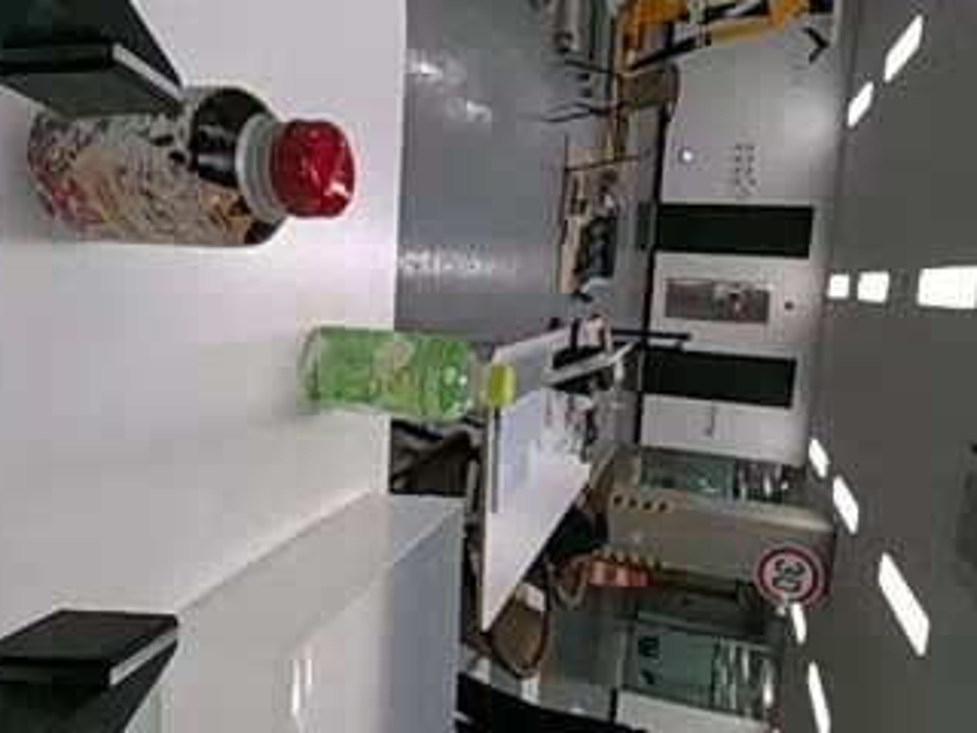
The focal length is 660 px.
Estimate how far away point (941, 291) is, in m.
4.877
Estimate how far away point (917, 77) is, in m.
6.072
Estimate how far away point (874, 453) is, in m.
6.018
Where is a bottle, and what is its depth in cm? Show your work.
Pixel: (196, 178)
Edge pixels: (29, 167), (352, 167)
Span in pixels = 352 - 29 = 323 px
Real span ~ 13.2 cm
Depth = focal length * real span / span in pixels = 660 * 13.2 / 323 = 27.0 cm
